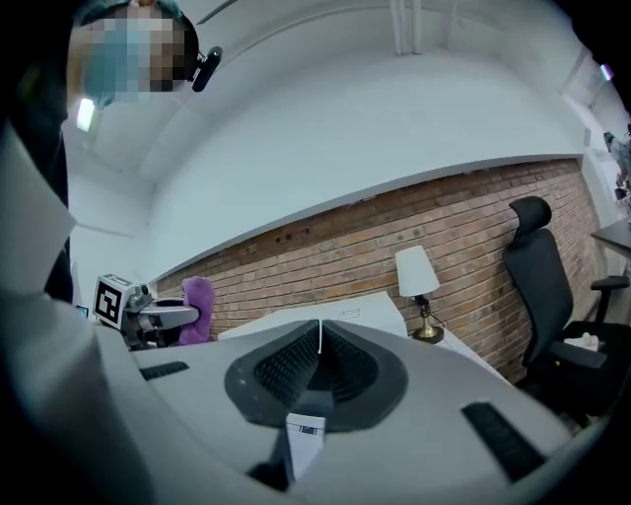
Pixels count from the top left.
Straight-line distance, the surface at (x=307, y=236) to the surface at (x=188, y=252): 103 cm.
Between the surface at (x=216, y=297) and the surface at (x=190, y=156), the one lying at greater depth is the surface at (x=190, y=156).
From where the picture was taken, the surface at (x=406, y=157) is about 57 cm away.
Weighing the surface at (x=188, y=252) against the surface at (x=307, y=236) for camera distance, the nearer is the surface at (x=307, y=236).
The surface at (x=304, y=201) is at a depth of 70 cm.
